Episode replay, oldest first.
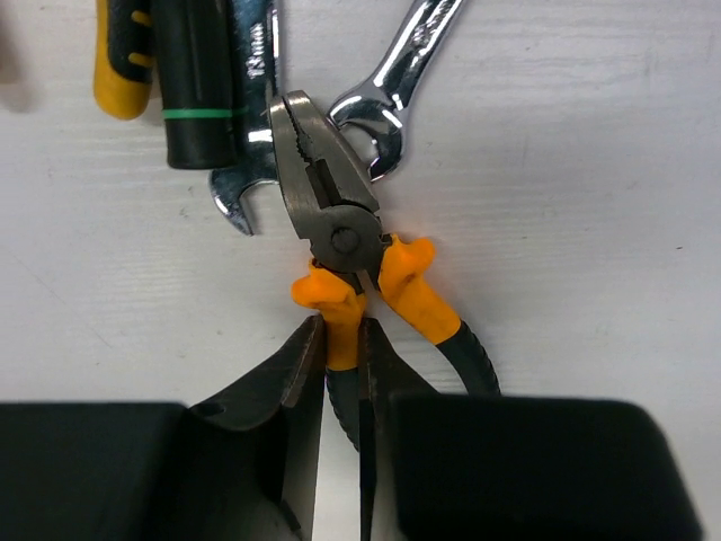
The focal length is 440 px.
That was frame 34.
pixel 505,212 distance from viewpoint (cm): 13.2
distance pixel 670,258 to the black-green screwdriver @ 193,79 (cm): 14.9
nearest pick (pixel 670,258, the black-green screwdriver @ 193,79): black-green screwdriver @ 193,79
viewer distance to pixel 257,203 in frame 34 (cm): 13.0
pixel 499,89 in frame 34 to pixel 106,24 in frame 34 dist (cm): 9.7
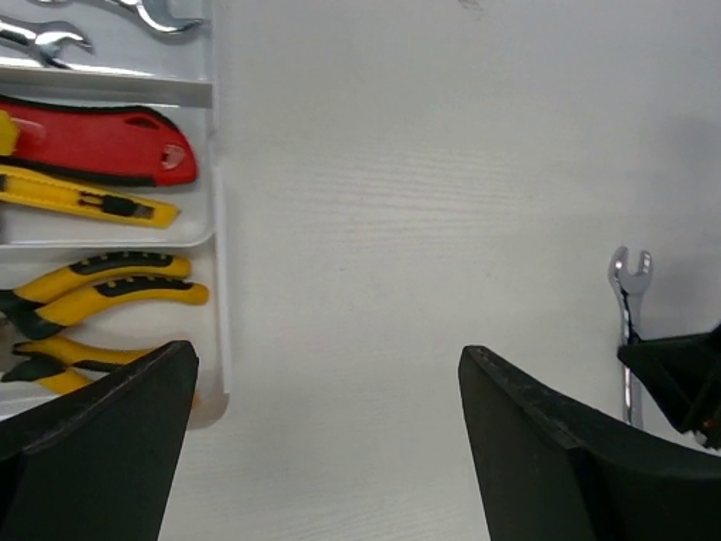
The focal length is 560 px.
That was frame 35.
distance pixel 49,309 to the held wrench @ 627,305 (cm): 39.1
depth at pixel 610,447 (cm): 7.8
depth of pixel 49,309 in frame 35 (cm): 25.9
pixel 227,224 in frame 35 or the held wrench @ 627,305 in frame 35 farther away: held wrench @ 627,305 in frame 35
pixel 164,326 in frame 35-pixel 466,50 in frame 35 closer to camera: pixel 164,326 in frame 35
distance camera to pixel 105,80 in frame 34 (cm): 10.2
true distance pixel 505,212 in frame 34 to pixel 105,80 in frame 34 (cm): 11.1
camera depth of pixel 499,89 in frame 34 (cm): 11.8
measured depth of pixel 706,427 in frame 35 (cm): 34.8
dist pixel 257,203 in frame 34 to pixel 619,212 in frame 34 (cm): 10.9
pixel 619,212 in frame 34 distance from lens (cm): 13.3
